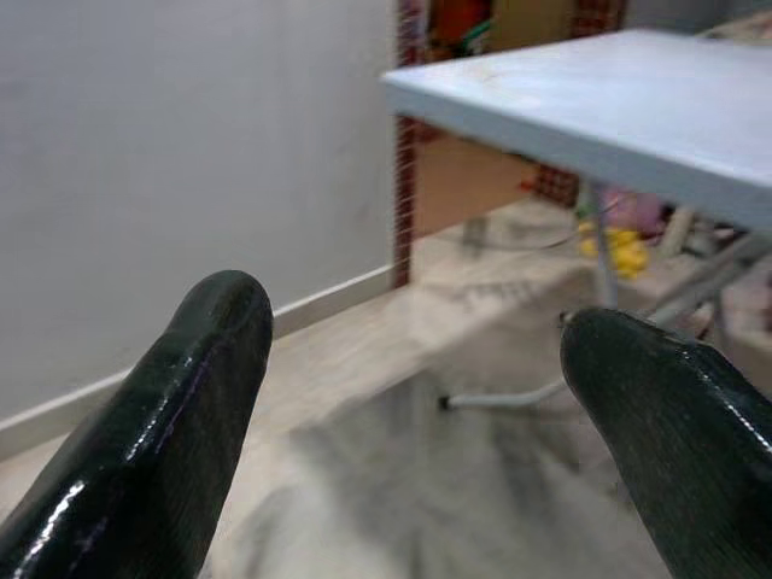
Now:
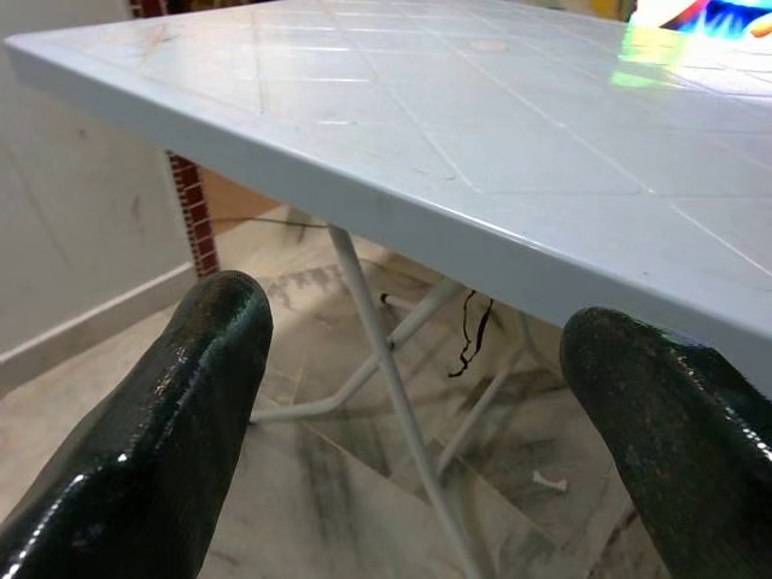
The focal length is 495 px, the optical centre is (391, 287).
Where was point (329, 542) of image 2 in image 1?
[527, 519]
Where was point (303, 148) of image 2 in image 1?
[690, 161]
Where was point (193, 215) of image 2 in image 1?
[401, 224]
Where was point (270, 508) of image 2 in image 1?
[472, 481]
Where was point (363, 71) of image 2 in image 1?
[676, 109]
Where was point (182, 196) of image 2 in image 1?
[397, 207]
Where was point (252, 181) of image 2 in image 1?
[627, 183]
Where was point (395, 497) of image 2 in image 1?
[586, 493]
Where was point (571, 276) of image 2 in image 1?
out of view
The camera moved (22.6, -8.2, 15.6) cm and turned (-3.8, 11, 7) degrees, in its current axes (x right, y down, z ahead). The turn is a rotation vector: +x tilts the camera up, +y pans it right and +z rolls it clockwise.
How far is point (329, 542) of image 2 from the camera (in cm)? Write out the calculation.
Match in image 1: (527, 519)
Lens distortion: small
Corrected for the turn = (527, 519) rotated by (3.8, -11, -7) degrees = (450, 461)
Shift in x = 450 - 329 = 121 px
Pixels from centre = 450 - 391 = 59 px
Depth = (focal length * move right - pixels from centre * move ahead) / shift = (495 * 22.6 - 59 * 15.6) / 121 = (11187 - 920.4) / 121 = 10266.6 / 121 = 84.8 cm
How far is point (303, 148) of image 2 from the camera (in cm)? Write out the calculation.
Match in image 1: (690, 161)
Lens distortion: small
Corrected for the turn = (690, 161) rotated by (3.8, -11, -7) degrees = (560, 110)
Shift in x = 560 - 303 = 257 px
Pixels from centre = 560 - 391 = 169 px
Depth = (focal length * move right - pixels from centre * move ahead) / shift = (495 * 22.6 - 169 * 15.6) / 257 = (11187 - 2636.4) / 257 = 8550.6 / 257 = 33.3 cm
